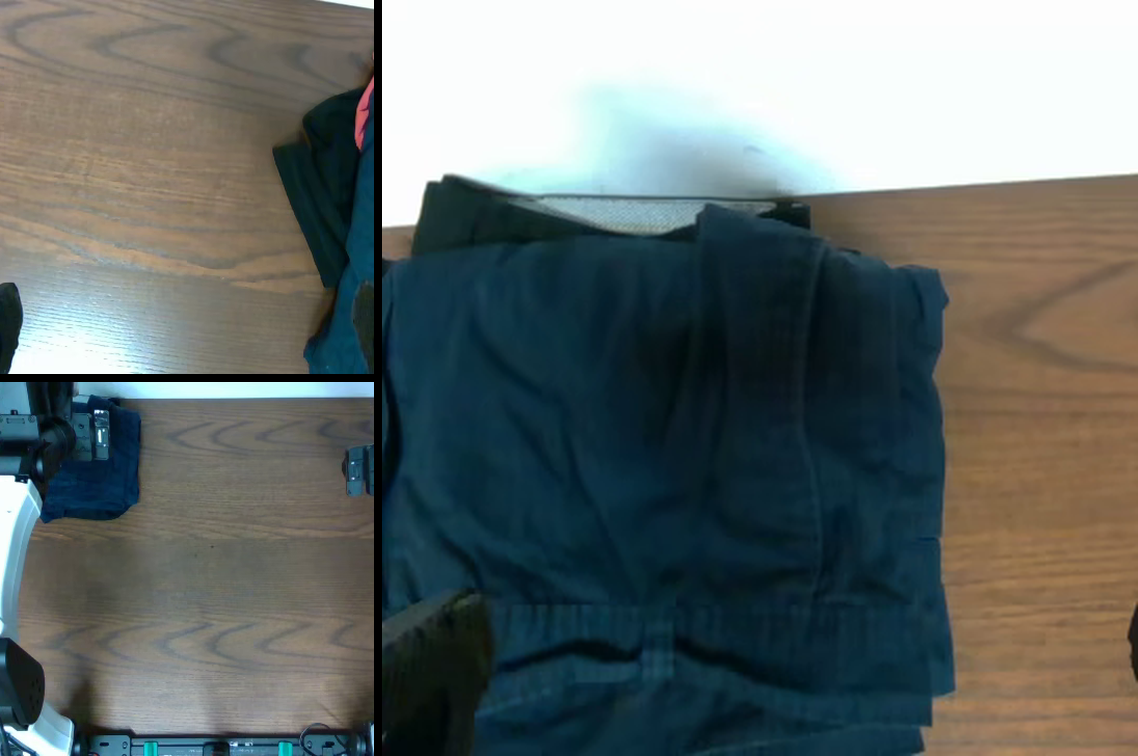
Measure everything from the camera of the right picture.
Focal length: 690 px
how much left or right till im lined up with the folded navy shorts located at x=664, y=462
I need it in centimeters. Left 6.3 centimeters
How far off is the folded navy shorts located at x=664, y=462 from whoever took this picture? I need it in centimeters. About 28.4 centimeters
